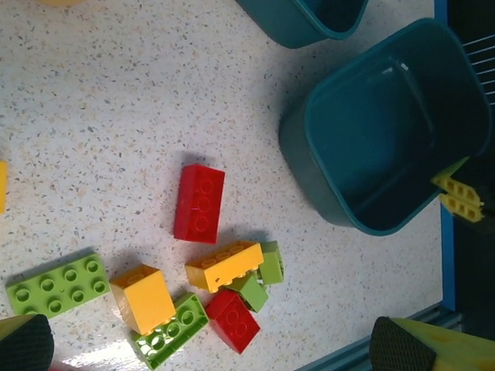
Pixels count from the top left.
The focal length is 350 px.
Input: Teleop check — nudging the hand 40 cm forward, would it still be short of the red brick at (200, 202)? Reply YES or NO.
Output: NO
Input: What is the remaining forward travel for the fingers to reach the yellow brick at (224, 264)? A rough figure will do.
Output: approximately 17 cm
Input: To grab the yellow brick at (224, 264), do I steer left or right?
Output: right
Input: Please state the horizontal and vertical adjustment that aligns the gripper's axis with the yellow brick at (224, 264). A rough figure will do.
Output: 1 cm to the right; 11 cm down
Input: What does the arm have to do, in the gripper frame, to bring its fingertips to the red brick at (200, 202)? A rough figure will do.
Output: 1 cm to the left; 6 cm down; 20 cm forward
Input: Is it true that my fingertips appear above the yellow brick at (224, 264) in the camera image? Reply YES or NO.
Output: NO
